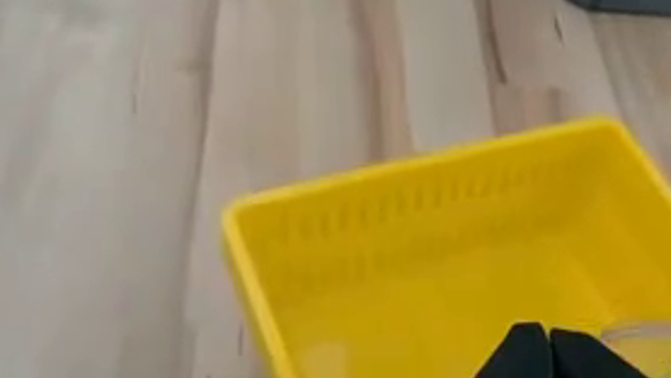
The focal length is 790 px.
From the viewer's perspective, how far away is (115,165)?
1.143 feet

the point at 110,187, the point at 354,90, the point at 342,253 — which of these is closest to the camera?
the point at 342,253

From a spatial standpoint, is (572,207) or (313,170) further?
(313,170)

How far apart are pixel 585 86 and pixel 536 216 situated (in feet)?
0.41

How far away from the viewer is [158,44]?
39.8 cm

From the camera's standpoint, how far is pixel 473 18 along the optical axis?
0.44m

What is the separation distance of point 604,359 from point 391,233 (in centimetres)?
20.6

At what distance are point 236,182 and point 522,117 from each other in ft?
0.48

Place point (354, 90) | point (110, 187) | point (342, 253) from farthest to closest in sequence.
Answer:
point (354, 90) → point (110, 187) → point (342, 253)

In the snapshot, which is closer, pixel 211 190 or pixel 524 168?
pixel 524 168

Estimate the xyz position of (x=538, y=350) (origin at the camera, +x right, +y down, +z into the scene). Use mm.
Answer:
(25, 19, 92)

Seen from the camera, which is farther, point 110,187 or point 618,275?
point 110,187

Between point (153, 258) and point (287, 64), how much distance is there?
0.13 m

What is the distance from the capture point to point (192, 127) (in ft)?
1.20

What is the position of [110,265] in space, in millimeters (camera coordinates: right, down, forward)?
(-83, 29, 318)

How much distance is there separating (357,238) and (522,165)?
6.8 cm

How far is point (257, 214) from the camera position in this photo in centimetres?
26.0

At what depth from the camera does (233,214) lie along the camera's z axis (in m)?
0.25

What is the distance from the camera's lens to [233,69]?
1.287ft

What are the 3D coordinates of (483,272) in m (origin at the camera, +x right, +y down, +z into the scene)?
(0.061, 0.034, 0.320)

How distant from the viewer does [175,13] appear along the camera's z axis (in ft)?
1.36

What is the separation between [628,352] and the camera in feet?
0.48

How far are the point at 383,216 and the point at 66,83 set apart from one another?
17.2 cm
